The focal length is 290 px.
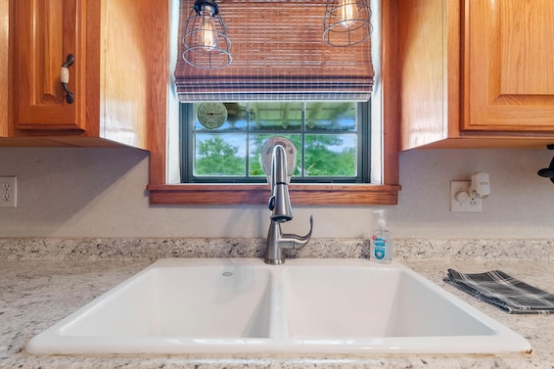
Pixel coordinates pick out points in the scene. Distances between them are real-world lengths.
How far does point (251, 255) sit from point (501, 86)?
0.89 metres

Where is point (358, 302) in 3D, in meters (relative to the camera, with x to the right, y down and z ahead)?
(0.26, 0.37, 0.92)

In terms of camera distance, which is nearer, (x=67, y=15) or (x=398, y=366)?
(x=398, y=366)

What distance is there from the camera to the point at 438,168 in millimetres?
1086

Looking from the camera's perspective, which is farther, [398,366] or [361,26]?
[361,26]

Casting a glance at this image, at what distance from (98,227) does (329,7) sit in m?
1.19

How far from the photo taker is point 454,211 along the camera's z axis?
108cm

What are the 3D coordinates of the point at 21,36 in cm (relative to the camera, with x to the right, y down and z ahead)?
(-65, -37, 73)

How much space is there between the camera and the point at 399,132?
1080 mm

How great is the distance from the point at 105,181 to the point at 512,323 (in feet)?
4.09

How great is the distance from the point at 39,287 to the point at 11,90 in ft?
1.71

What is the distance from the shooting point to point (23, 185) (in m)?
1.07

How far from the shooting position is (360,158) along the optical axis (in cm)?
125

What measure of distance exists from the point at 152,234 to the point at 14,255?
0.48m

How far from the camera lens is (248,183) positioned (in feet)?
3.86

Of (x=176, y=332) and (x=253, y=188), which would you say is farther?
(x=253, y=188)

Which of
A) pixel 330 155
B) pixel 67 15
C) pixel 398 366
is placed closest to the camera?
pixel 398 366

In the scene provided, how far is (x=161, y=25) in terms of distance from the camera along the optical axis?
1.08 m

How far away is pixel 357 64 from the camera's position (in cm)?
110

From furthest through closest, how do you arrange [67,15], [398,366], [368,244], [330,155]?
[330,155] > [368,244] > [67,15] > [398,366]

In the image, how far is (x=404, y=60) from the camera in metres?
1.04

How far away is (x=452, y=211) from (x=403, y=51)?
0.61m

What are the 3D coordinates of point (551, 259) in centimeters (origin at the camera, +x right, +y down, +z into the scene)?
(99, 27, 106)
